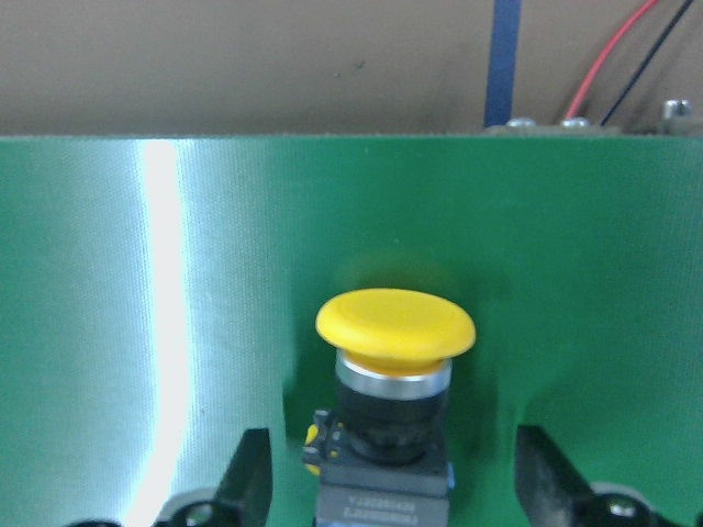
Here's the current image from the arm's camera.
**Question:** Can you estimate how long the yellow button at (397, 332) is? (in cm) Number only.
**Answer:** 4.1

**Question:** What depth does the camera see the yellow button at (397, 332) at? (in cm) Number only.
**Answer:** 12.8

